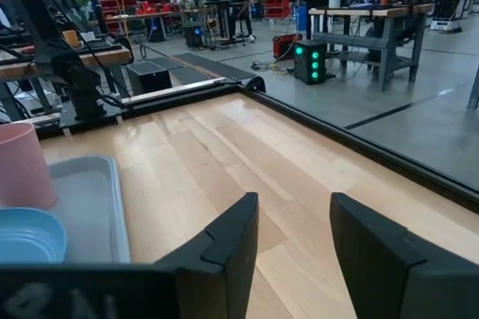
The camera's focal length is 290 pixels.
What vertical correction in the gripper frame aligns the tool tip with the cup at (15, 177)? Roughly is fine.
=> 9 centimetres down.
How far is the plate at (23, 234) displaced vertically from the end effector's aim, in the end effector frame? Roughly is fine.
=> 14 centimetres down.
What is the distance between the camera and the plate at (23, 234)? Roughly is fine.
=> About 33 centimetres.
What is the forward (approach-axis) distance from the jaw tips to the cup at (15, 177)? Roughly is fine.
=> About 22 centimetres.
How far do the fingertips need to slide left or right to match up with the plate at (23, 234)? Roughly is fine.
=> 29 centimetres to the left.
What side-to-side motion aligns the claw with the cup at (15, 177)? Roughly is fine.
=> 32 centimetres to the left.
